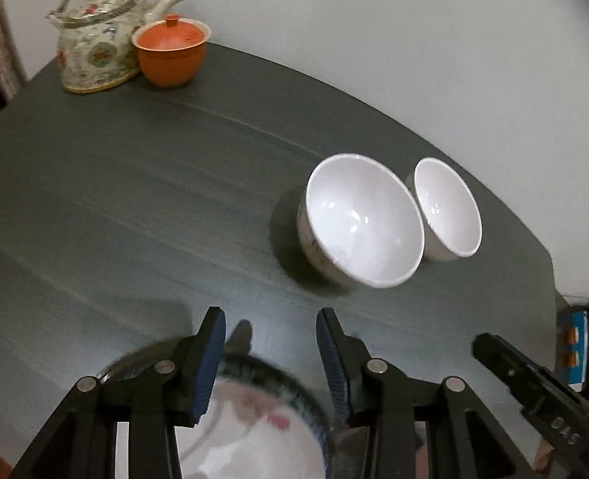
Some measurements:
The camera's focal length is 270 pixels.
camera to the surface at x=434, y=98 distance pls
around 33.3 cm
Which is closest to the camera between the surface at x=446, y=253 and the dark table near x=118, y=219?
the dark table near x=118, y=219
Estimate the distance between the camera and the surface at x=406, y=339.
around 25.5 cm
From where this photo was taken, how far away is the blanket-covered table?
no blanket-covered table in view
